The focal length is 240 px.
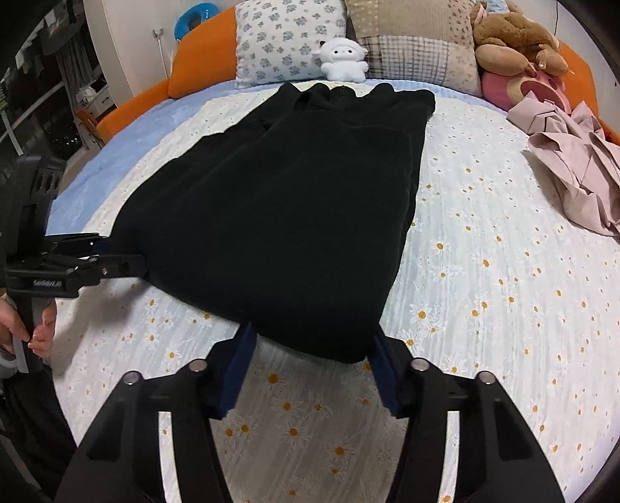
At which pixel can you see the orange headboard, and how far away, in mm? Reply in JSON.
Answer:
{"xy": [194, 74], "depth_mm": 735}

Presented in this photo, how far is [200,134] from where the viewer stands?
0.405m

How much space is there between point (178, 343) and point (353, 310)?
0.413 ft

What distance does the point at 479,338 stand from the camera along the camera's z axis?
0.389ft

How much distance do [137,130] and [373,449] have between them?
1.039 metres

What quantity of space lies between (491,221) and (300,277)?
0.185 meters

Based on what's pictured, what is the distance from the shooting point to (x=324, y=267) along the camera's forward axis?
12.0 cm

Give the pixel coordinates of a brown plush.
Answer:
(515, 39)

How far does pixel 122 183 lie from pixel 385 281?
1.735 feet

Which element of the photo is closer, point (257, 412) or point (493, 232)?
point (257, 412)

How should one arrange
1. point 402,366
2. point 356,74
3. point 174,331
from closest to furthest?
1. point 402,366
2. point 174,331
3. point 356,74

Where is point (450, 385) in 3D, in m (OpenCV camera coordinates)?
(0.050, 0.047, 0.064)

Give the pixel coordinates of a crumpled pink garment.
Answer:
(577, 166)

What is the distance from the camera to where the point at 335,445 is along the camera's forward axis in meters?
0.097

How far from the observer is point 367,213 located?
136 millimetres

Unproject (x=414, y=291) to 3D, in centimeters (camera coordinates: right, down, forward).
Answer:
(7.1, 2.6, 14.8)

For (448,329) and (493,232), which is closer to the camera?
(448,329)

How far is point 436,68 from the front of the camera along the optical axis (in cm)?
43.6

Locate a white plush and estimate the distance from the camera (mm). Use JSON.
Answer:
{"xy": [342, 60], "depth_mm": 499}

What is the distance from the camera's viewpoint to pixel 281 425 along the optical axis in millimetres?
109

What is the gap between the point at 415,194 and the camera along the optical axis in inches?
7.77
